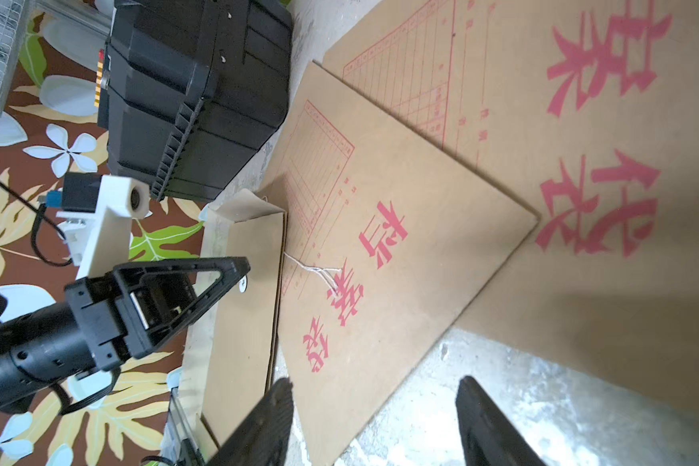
The forward distance from the fingertips along the gripper's axis to the brown paper file bag at (x=393, y=217) is 11.2 centimeters.
Measured left/right from the fingertips, the brown paper file bag at (x=393, y=217) sits 1.3 centimeters right.
